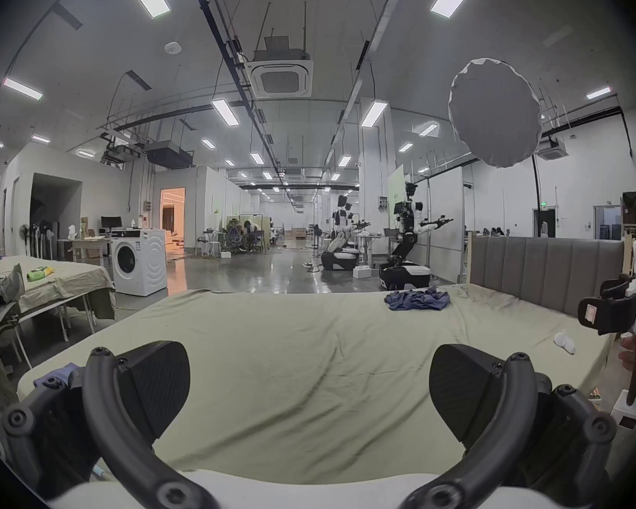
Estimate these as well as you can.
1. So is the spot at x=326, y=180 further from the camera than 6 meters, would you say?
yes
2. Compute the depth of the spot at x=305, y=67 in camera coordinates. In m, please.
2.39
3. How distant is the spot at x=430, y=147 from the spot at x=305, y=67 in m?
7.06
4. Determine whether the spot at x=249, y=373 is located at a distance greater than 0.2 meters from the camera.
yes
5. depth of the spot at x=221, y=81
In m, please.
3.73
6. Along the camera's optical axis, how much farther is the spot at x=382, y=173 than the spot at x=351, y=260 in m?
1.86
